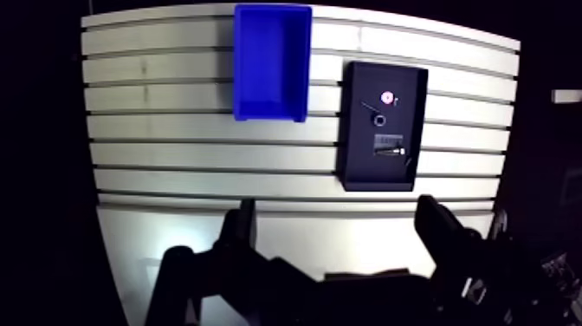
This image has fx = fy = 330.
longest extent of the shallow rectangular black tray (centimetres): 20.8
depth at the open rectangular blue plastic bin (centimetres): 49.4
